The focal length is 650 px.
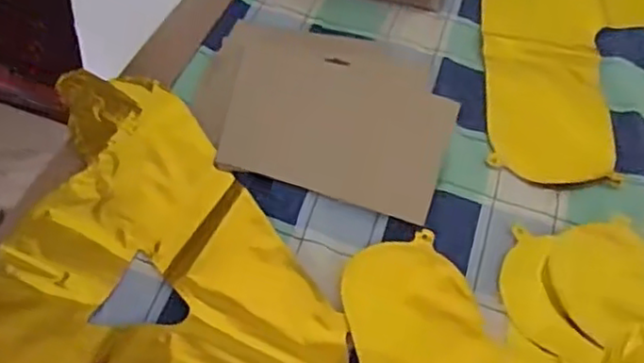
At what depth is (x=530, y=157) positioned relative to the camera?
62.4 cm

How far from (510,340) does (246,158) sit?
26.8 centimetres

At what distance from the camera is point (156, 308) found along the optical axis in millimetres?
492

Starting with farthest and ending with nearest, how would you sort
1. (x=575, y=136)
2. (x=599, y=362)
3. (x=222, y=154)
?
(x=575, y=136) → (x=222, y=154) → (x=599, y=362)

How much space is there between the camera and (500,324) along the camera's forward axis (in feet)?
1.693

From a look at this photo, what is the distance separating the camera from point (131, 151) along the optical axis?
1.855 feet

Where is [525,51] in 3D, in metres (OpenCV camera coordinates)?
(0.218, -0.140, 0.734)

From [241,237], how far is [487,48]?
367mm

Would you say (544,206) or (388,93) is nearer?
(544,206)

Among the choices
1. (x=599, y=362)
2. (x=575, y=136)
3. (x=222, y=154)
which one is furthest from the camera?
(x=575, y=136)

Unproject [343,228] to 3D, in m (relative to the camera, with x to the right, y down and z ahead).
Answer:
(0.017, 0.040, 0.553)

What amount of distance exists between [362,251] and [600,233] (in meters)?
0.209

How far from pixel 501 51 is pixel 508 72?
0.036 metres

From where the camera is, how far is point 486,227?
0.573 meters

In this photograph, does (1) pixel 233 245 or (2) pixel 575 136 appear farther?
(2) pixel 575 136

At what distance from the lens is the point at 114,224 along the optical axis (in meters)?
0.520

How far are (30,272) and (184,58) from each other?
0.935 ft

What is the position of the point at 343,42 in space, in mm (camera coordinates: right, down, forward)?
(21, -146, 702)

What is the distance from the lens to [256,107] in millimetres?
630

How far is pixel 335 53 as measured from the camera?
689mm

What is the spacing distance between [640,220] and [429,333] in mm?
235

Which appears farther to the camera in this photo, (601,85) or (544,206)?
(601,85)

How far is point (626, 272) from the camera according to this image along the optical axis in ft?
1.819
